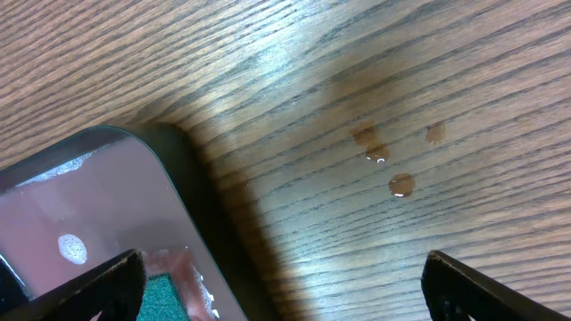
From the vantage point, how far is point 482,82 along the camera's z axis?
13.3 centimetres

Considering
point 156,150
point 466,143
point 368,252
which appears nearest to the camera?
point 156,150

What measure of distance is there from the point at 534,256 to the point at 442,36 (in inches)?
5.09

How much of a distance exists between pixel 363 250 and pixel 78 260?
189 millimetres

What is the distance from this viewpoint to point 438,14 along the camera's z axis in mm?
127

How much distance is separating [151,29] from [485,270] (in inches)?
8.77

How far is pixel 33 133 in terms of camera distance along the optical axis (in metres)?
0.172

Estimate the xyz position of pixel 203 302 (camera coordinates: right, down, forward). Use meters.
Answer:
(-0.053, 0.096, 0.193)

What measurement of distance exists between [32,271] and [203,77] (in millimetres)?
191

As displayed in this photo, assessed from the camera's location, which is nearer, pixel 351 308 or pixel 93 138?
pixel 93 138

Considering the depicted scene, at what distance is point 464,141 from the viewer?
0.142 m

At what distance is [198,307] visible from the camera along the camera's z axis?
0.194m

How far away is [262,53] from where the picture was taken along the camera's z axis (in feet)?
0.464

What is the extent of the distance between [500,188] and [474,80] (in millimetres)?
58

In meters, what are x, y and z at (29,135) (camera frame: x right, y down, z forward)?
(-0.153, -0.015, 0.173)

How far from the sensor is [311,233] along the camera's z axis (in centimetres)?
17.0

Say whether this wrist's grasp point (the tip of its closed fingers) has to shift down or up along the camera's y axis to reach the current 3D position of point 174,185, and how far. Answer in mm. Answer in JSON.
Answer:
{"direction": "up", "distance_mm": 23}

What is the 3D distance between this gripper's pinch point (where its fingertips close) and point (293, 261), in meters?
0.088

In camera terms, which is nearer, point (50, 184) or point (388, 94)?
point (388, 94)

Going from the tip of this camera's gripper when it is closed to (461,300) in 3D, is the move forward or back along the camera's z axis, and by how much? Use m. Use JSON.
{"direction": "back", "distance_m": 0.019}

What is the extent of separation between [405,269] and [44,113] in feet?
0.757

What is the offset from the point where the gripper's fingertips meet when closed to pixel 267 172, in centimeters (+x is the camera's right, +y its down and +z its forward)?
(-0.9, -2.8, 6.6)

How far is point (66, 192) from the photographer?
0.179m

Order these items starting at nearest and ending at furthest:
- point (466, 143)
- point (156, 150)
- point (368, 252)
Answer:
point (156, 150)
point (466, 143)
point (368, 252)

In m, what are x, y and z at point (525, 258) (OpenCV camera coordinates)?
(0.133, 0.054, 0.157)

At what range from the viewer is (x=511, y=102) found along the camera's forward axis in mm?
134
